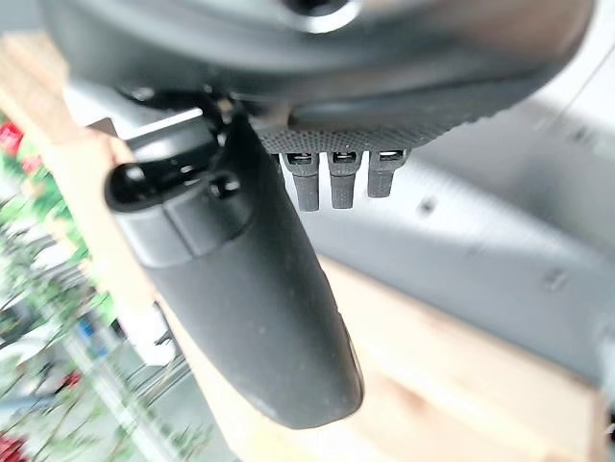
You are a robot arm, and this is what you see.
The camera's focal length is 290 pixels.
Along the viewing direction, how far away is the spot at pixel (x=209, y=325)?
6.6 centimetres or so.
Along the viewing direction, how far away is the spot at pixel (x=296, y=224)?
7.0 centimetres or so.
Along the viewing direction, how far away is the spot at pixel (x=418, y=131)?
7.0 centimetres or so.
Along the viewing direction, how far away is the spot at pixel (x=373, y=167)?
12.7 centimetres or so.
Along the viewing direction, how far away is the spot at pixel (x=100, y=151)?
39.3 centimetres or so.
